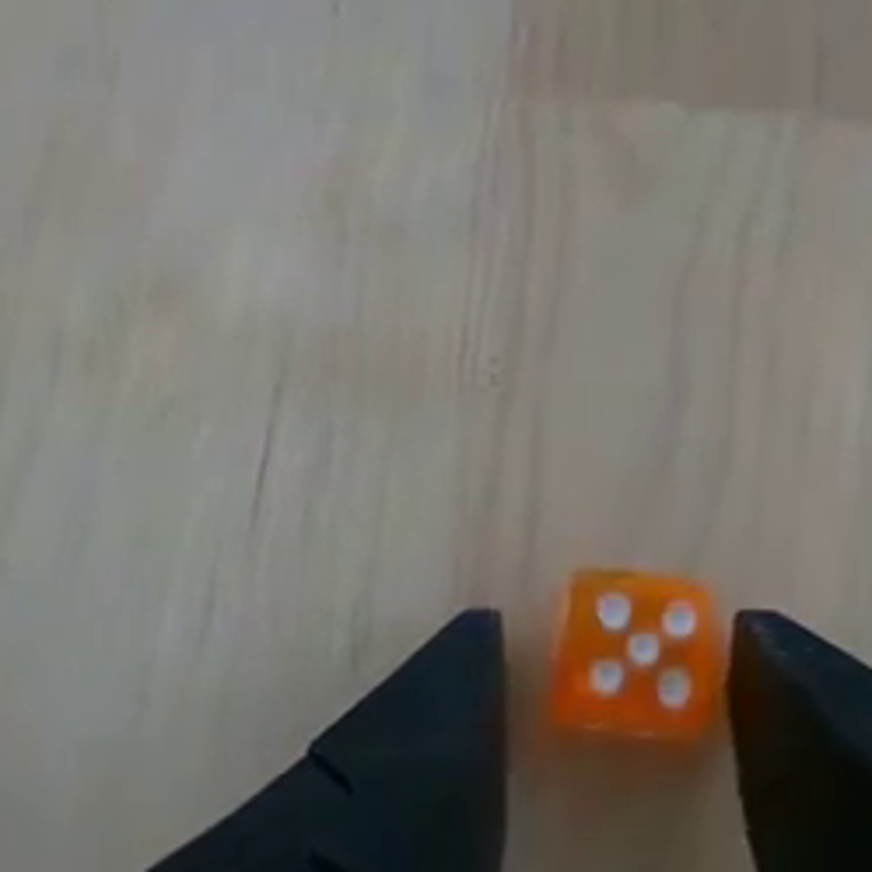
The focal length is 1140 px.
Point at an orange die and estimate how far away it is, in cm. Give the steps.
Pixel: (642, 632)
Endpoints: (631, 732), (649, 576)
Span in pixels = sqrt((649 - 631)**2 + (732 - 576)**2) = 157 px
Physical span ~ 1.5 cm
Distance = focal length * physical span / span in pixels = 1140 * 1.5 / 157 = 10.9 cm
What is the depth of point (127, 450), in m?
0.114
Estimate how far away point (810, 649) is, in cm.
9.6
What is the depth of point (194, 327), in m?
0.118
